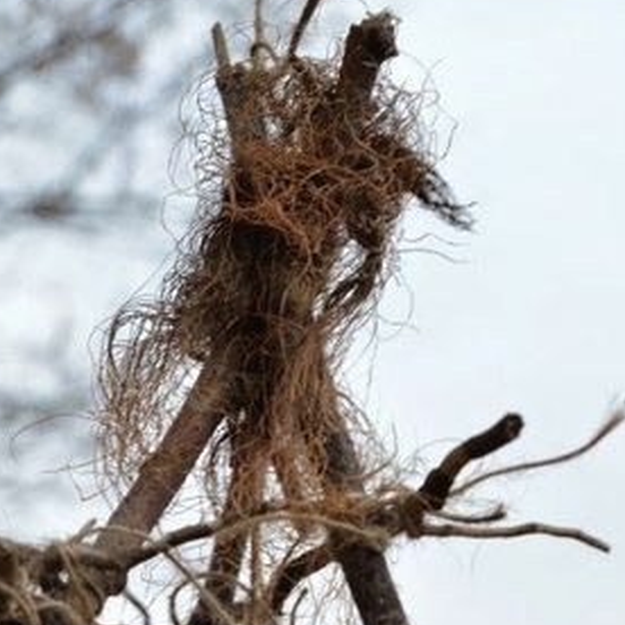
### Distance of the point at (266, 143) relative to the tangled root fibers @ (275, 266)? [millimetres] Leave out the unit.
38

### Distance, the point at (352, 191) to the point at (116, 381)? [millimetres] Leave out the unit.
98

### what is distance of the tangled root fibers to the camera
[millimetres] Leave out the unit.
869

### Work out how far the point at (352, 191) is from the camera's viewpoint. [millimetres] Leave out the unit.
871

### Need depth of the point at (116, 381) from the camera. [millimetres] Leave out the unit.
907

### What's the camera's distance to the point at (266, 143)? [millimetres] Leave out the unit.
872

